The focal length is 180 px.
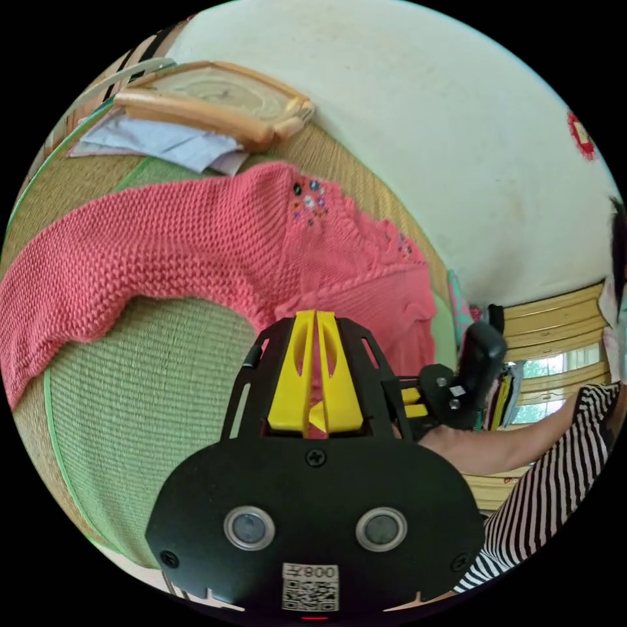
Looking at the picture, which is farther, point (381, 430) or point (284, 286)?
point (284, 286)

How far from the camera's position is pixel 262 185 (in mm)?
182

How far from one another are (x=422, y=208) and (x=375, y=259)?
471 mm

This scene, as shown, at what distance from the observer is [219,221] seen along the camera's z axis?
0.164 meters

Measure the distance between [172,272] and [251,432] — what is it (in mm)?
134

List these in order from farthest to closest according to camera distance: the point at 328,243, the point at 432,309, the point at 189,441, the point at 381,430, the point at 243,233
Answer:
1. the point at 432,309
2. the point at 328,243
3. the point at 243,233
4. the point at 189,441
5. the point at 381,430

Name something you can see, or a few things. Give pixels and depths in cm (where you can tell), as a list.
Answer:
- green woven mat (144, 392)
- striped garment (548, 483)
- pink sweater (215, 241): 16.1 cm

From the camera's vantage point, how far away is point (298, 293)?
21.0cm

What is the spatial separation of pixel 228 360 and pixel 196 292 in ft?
0.229

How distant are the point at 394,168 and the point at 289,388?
0.663 metres

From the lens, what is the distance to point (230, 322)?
0.170 m

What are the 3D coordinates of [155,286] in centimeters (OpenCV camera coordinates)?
(-12.7, -2.7, 11.0)

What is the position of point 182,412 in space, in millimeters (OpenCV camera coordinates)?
(-120, 82, 126)

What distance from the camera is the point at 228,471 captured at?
0.041 m

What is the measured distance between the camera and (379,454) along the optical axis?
47mm

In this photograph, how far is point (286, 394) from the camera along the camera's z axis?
73mm

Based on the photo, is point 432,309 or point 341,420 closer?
point 341,420

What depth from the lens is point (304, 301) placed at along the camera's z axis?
0.208 meters
